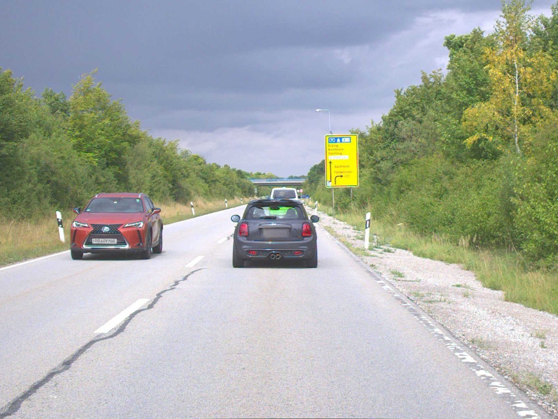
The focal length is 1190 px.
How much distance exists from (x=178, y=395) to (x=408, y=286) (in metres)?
11.1

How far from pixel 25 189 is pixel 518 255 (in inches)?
962

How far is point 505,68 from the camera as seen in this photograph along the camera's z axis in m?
36.0

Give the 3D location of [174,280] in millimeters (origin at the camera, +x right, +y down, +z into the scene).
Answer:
(-1742, 1184, 19974)

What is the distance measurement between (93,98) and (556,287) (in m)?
49.1

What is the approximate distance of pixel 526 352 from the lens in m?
11.9

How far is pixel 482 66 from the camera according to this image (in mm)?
43716

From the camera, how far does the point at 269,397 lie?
873 cm

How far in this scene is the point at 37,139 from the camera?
51870mm

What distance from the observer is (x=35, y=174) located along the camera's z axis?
4856cm

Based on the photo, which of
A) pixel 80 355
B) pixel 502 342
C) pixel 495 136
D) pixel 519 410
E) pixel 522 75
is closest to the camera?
pixel 519 410

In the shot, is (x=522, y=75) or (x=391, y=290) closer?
(x=391, y=290)

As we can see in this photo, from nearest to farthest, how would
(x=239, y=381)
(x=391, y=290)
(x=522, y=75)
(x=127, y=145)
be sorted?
(x=239, y=381)
(x=391, y=290)
(x=522, y=75)
(x=127, y=145)

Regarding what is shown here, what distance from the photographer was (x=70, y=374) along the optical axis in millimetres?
9836

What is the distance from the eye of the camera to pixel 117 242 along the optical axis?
2803cm

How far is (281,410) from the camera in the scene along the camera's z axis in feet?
27.3

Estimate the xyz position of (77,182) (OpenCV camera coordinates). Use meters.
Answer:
(-9.18, -1.21, 54.64)

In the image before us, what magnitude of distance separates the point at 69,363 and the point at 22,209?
33.8 meters

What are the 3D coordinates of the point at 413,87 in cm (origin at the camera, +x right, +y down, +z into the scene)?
(809, -733, 7195)

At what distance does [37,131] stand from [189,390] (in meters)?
39.5

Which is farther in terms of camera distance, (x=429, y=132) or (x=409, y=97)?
(x=409, y=97)

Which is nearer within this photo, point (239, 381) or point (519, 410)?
point (519, 410)

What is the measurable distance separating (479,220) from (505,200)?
131 centimetres
